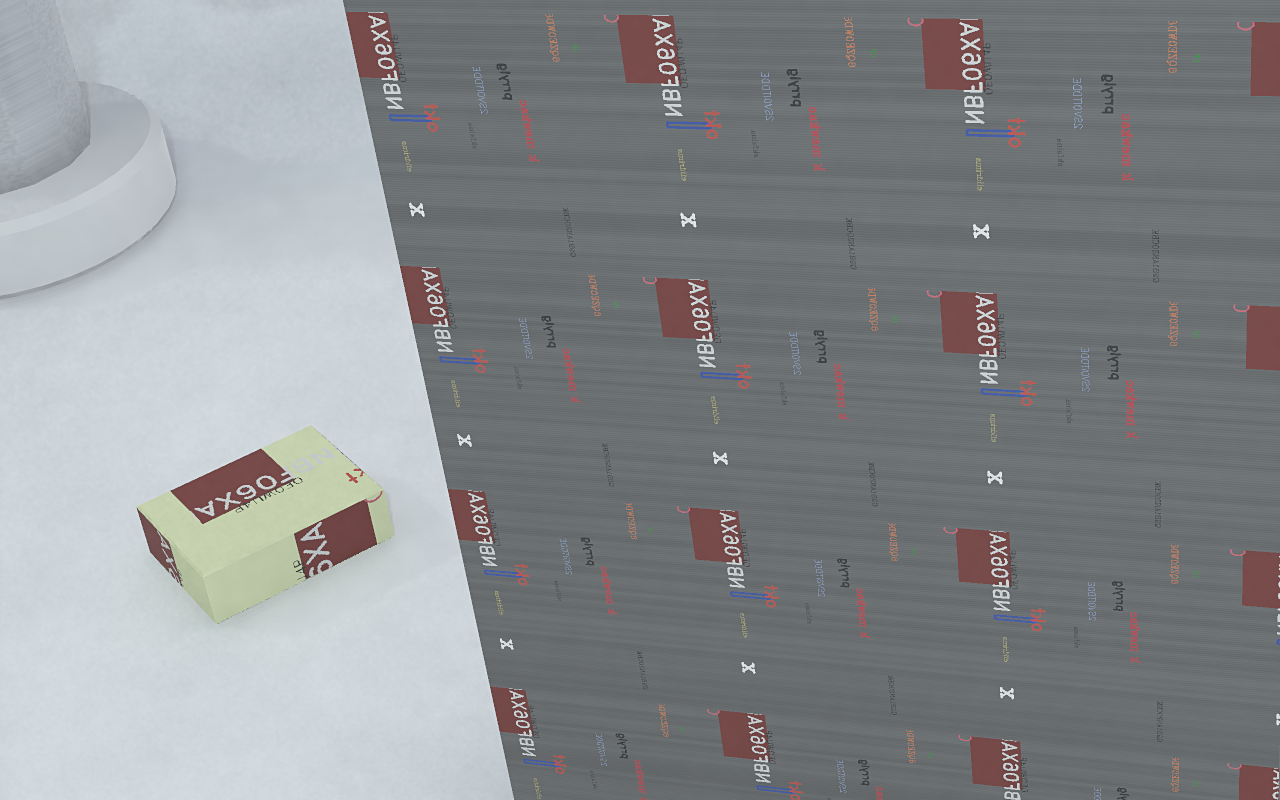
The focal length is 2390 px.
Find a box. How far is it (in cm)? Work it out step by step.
Location: (265, 523)
Edges: (167, 570), (364, 472)
Apparent size = √((364 − 167)² + (570 − 472)²) = 220 px
True size ≈ 7.5 cm
Depth = focal length × true size / apparent size = 2390 × 7.5 / 220 = 81.5 cm
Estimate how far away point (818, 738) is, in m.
0.634
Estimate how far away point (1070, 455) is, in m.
0.558
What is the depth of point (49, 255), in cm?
99.8
